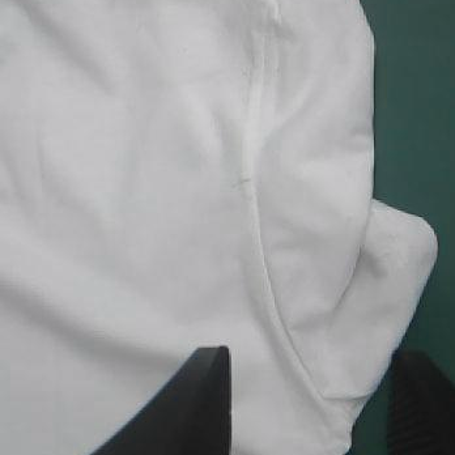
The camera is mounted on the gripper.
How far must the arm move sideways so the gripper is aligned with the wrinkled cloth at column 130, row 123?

0.090 m left

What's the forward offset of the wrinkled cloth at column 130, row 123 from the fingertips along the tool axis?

roughly 0.225 m

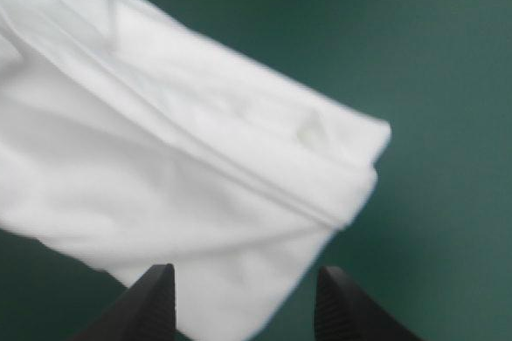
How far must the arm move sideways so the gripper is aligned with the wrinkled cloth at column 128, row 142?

0.064 m left

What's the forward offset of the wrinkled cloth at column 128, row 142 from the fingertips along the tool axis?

roughly 0.129 m

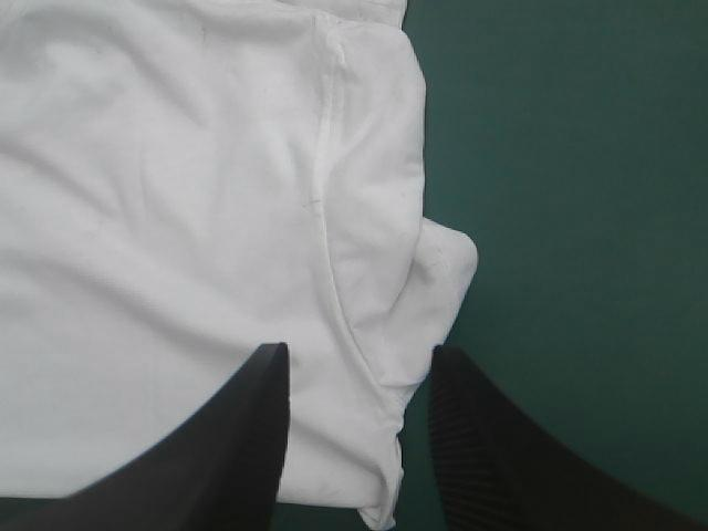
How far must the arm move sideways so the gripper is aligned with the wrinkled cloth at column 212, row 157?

0.087 m left

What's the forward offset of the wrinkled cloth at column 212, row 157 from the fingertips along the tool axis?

roughly 0.226 m

